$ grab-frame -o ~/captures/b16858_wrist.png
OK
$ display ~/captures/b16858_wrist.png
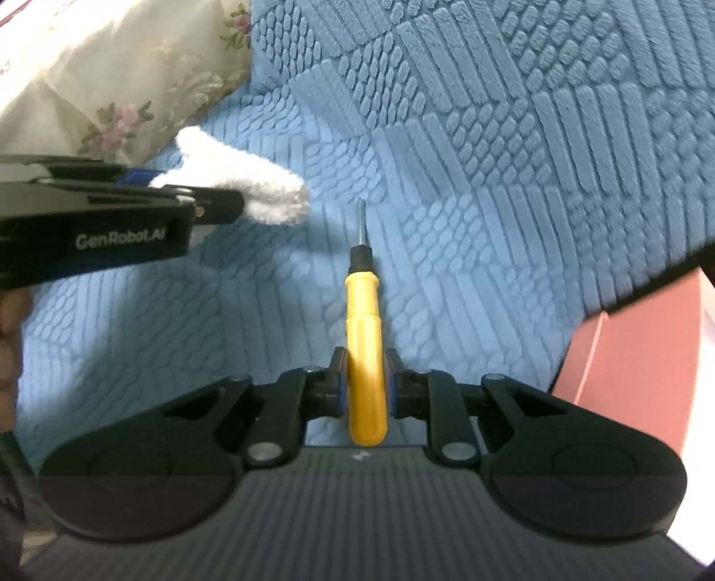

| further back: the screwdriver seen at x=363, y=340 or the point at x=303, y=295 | the point at x=303, y=295 |
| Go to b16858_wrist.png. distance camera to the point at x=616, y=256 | 6.7 inches |
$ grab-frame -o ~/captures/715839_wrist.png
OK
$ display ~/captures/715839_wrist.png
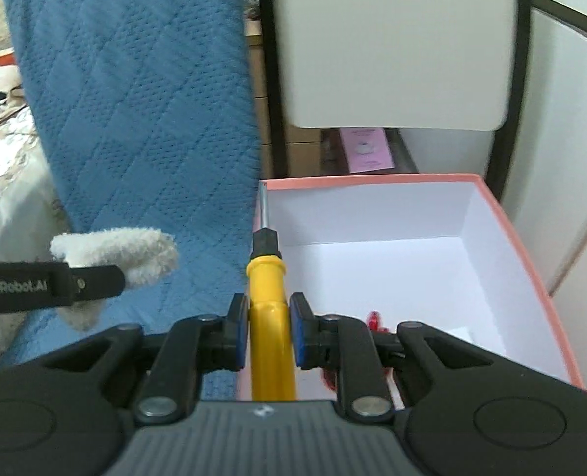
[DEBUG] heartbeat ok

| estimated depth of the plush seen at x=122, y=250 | 7.0 inches |
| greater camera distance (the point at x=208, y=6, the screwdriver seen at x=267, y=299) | the point at x=208, y=6 |
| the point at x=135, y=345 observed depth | 3.1 inches |
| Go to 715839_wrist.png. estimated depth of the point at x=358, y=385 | 2.6 inches |
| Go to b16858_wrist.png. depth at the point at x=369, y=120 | 9.3 inches |
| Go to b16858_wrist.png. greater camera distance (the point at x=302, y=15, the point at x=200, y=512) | the point at x=302, y=15 |
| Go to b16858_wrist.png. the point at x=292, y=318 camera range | 7.8 inches |
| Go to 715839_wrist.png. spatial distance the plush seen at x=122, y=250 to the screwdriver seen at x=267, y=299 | 3.7 inches |
